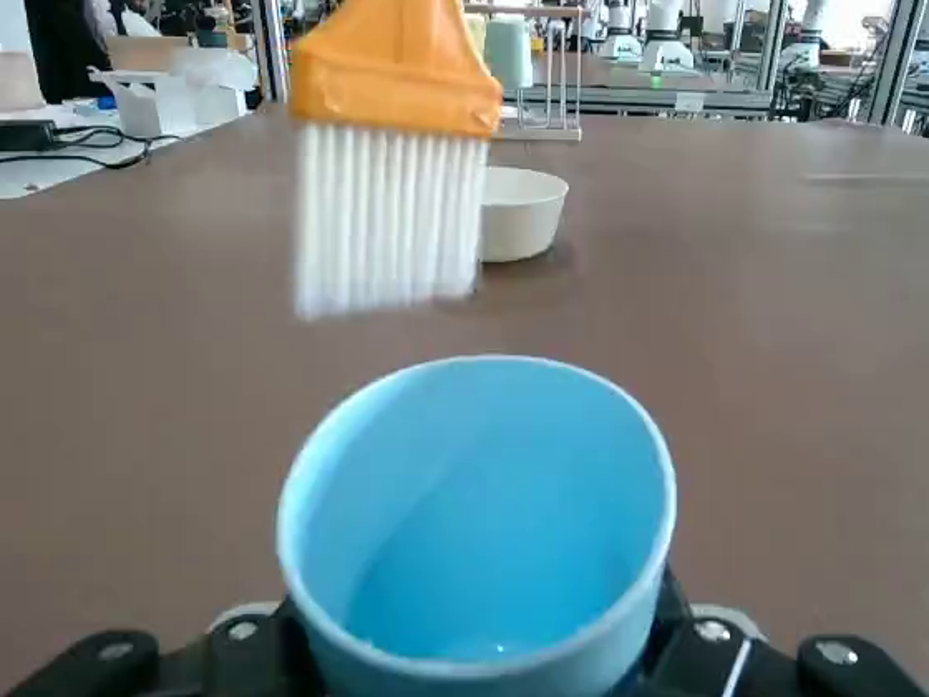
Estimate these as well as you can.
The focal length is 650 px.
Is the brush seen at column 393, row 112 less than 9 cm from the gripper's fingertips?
No
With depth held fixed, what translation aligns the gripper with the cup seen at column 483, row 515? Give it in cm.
Left 0.4 cm, up 1.1 cm
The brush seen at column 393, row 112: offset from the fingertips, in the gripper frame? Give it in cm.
Left 2.9 cm, up 11.1 cm, forward 2.9 cm
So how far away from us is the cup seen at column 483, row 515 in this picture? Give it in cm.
Approx. 15.5 cm
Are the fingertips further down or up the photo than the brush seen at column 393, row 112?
Down
